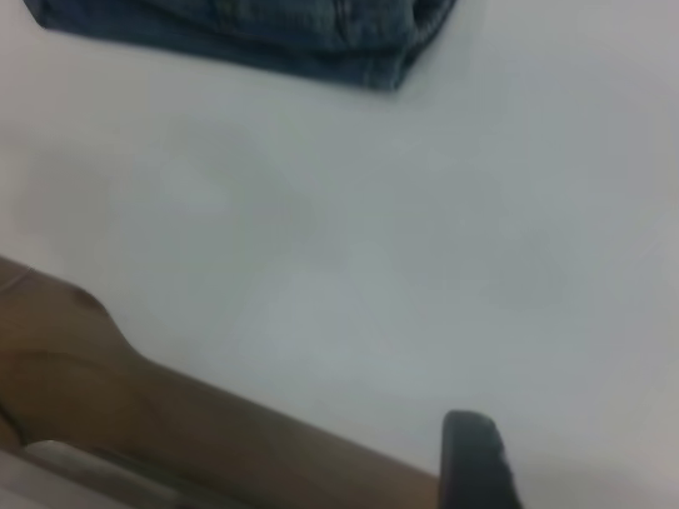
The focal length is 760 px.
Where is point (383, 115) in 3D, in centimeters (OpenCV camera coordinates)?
(2.7, -8.5, 46.6)

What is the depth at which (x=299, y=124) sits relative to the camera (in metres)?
0.469

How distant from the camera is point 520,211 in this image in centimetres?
44.8

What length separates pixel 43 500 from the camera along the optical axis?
76.2 centimetres

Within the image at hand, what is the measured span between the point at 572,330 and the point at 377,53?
200 mm

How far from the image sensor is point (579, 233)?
0.443 metres

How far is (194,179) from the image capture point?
467 mm

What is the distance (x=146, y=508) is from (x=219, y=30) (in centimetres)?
56.6

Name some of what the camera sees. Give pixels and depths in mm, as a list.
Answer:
- pants (261, 9): 452 mm

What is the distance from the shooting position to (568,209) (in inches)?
17.57

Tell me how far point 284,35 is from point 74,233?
0.573ft

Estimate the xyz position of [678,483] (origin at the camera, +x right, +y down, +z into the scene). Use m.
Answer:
(0.182, 0.123, 0.412)

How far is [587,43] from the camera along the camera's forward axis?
0.465 m

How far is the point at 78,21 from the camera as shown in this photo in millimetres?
492

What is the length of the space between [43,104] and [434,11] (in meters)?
0.251
